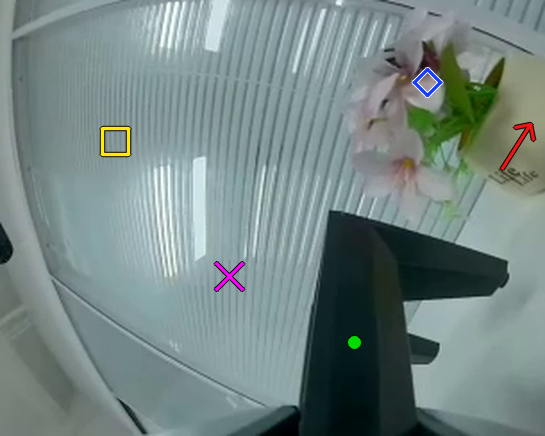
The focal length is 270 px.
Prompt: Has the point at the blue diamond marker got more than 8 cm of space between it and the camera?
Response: yes

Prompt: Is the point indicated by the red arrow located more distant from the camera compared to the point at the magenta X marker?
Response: no

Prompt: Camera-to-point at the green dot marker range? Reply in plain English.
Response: I'd estimate 8.3 cm.

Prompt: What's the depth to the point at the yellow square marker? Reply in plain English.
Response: I'd estimate 70.1 cm.

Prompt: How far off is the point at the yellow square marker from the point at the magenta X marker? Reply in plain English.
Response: ~45.8 cm

